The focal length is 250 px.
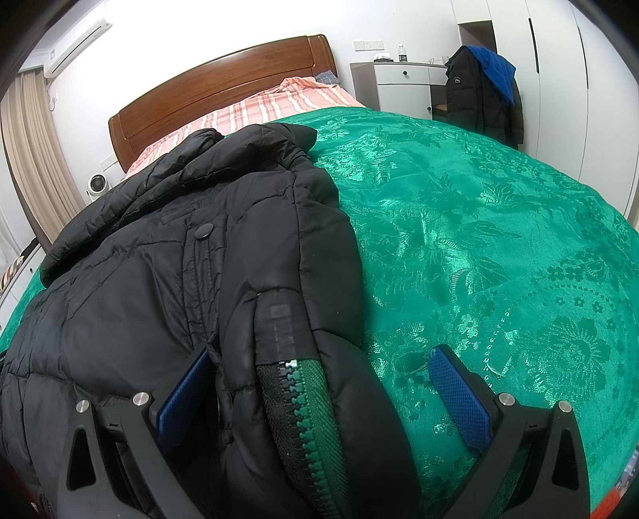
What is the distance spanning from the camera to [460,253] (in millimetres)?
132

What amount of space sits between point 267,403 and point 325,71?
1.96 m

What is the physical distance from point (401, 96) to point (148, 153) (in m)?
1.77

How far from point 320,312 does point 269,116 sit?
1.36 meters

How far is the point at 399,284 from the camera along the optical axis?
131 mm

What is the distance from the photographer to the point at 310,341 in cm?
8.1

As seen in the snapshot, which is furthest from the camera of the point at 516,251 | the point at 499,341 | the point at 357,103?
the point at 357,103

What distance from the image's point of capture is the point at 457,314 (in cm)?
11.0

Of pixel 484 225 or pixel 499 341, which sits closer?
pixel 499 341

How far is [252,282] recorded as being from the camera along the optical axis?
98mm

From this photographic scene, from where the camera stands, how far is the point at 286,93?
129.0cm

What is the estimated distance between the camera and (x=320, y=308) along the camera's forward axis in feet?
0.31

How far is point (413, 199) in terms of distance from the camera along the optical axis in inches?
7.14

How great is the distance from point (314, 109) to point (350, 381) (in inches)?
52.05

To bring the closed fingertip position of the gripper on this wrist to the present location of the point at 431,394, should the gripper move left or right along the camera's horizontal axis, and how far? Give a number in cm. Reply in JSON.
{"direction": "right", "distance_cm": 4.5}

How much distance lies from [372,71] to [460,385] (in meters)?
1.75

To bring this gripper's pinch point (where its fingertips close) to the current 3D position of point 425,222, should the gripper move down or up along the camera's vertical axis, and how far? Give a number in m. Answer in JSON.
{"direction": "up", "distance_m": 0.072}

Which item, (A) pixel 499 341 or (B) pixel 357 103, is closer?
(A) pixel 499 341

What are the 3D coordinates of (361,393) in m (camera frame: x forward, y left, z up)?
(0.074, -0.013, -0.040)

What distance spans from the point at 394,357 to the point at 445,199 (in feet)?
0.45

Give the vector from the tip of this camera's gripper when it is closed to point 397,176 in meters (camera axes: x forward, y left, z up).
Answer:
(0.082, -0.069, 0.128)

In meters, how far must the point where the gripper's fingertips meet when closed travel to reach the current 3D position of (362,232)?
0.08

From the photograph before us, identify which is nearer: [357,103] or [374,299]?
[374,299]

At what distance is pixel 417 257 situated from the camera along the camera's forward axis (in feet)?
0.46

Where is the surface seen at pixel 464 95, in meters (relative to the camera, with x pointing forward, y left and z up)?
(0.964, -0.813, 1.027)

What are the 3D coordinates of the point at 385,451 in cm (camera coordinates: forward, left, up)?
(6.2, -2.0, -5.7)

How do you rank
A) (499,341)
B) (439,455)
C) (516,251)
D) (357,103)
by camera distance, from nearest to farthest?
(439,455), (499,341), (516,251), (357,103)
